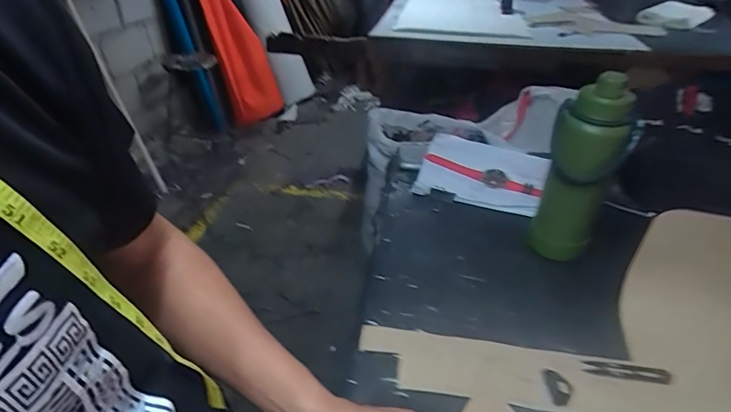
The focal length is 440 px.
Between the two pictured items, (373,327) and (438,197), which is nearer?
(373,327)

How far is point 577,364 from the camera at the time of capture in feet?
1.85

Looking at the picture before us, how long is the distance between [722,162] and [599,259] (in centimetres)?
35.7

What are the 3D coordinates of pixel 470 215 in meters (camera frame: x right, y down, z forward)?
(0.199, 0.017, 0.831)

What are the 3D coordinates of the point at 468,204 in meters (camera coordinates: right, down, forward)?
(0.200, -0.003, 0.850)

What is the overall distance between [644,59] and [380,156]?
55.64 inches

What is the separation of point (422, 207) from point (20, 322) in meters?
0.73

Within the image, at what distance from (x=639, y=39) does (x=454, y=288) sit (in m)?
2.33

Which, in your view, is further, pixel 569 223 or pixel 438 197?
pixel 438 197

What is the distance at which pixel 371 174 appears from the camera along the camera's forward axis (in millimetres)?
1220

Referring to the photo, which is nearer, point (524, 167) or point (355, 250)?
point (524, 167)

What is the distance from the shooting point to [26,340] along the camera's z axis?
18.4cm

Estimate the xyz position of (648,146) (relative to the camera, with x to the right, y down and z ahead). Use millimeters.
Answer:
(536, -113, 825)

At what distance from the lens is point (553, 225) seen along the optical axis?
0.70 m

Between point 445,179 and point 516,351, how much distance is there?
43.9 centimetres

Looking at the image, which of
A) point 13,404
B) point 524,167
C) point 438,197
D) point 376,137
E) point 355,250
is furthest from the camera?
point 355,250

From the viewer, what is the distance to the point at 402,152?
1.04 m

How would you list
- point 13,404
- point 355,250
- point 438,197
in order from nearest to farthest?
point 13,404
point 438,197
point 355,250

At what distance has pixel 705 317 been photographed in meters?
0.70

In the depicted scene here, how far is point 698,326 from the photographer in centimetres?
71.3

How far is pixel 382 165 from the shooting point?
1.16 meters

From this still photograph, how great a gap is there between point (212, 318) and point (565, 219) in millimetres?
530

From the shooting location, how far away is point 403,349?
0.57m
